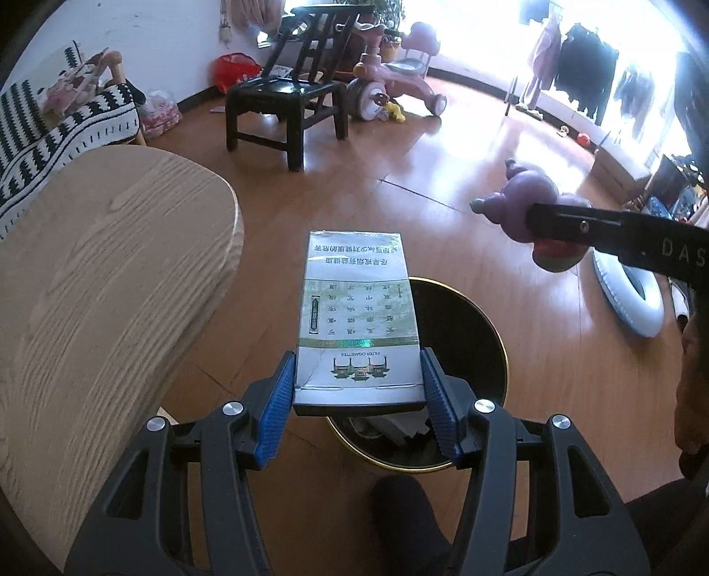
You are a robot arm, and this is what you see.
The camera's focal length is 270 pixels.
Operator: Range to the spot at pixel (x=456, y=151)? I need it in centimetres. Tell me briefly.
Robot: Around 111.7 centimeters.
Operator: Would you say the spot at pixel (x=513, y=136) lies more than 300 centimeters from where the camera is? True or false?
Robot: False
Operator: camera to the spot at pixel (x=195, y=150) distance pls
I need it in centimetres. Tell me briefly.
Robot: 101.6 centimeters from the camera.
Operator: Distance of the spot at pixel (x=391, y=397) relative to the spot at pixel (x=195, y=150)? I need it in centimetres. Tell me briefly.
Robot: Estimated: 138.6 centimeters.
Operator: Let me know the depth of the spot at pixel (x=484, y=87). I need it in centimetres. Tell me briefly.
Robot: The camera is 206.1 centimeters from the spot at pixel (x=484, y=87).
